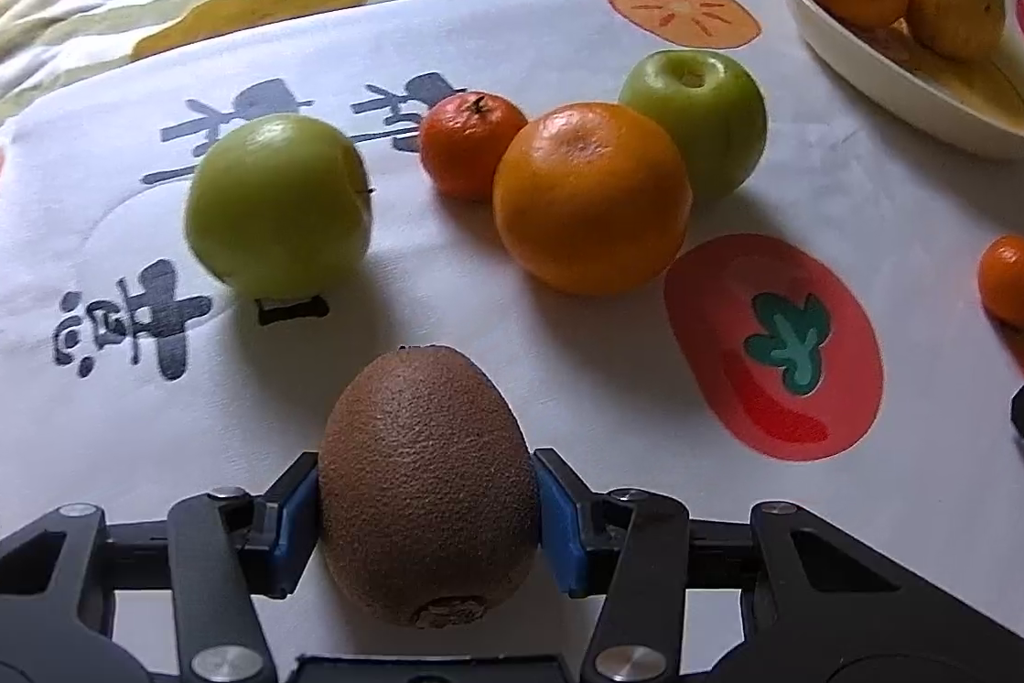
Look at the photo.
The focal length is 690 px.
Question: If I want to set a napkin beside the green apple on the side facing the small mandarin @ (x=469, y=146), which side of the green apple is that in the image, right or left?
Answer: right

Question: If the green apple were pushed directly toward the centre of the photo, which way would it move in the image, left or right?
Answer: right

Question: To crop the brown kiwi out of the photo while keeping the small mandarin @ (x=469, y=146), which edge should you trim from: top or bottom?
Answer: bottom

